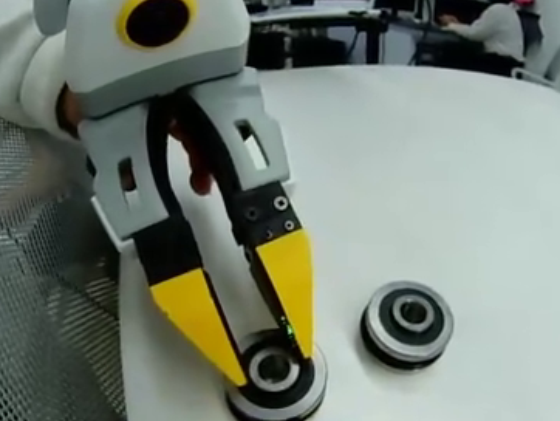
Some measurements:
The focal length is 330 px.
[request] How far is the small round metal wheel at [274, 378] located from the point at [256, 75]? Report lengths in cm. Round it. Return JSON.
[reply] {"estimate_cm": 13}
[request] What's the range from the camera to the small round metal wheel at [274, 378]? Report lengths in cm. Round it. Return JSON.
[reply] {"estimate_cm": 11}
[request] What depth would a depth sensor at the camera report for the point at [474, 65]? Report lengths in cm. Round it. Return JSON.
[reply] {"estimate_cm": 168}
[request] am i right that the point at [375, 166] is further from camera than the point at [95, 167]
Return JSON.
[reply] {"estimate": true}
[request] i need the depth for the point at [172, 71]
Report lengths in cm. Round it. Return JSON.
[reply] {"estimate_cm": 12}
